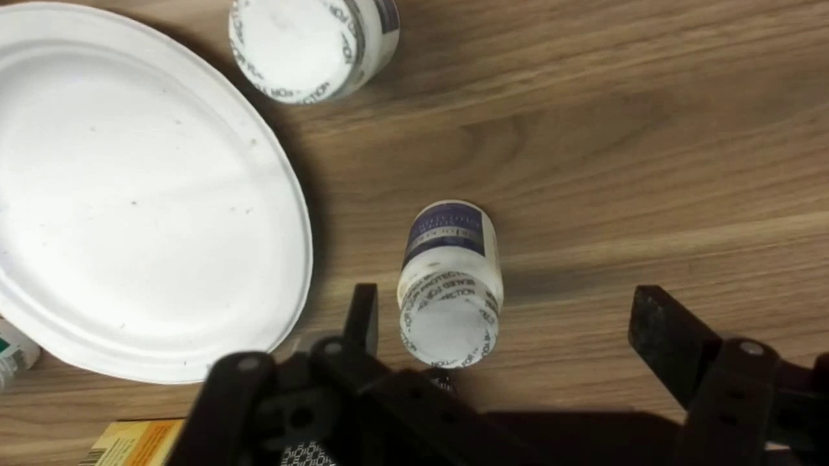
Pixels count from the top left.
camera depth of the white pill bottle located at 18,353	31.0 centimeters.
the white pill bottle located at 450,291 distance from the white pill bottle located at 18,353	30.6 centimeters.
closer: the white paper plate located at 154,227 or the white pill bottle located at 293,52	The white pill bottle.
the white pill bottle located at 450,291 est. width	4.3 centimeters.
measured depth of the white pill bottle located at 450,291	18.2 centimeters.
